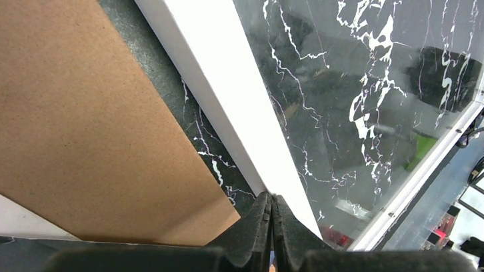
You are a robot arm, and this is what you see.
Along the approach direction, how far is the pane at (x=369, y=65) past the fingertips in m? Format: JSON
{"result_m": 0.098}
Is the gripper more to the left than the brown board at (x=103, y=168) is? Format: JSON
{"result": false}
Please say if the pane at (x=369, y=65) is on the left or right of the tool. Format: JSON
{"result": "right"}
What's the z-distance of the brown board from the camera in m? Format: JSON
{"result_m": 0.105}
